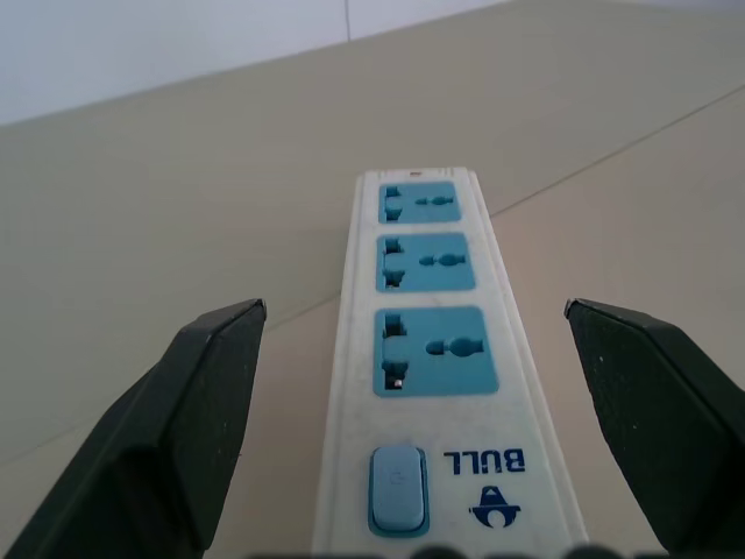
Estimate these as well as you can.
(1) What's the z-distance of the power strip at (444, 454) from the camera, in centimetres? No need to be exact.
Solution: 10 centimetres
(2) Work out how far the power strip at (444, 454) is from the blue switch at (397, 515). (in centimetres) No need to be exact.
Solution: 2 centimetres
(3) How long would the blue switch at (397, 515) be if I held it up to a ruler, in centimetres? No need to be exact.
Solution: 2 centimetres
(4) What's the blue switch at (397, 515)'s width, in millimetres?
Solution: 11 millimetres
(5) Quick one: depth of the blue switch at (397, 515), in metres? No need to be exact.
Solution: 0.09 metres
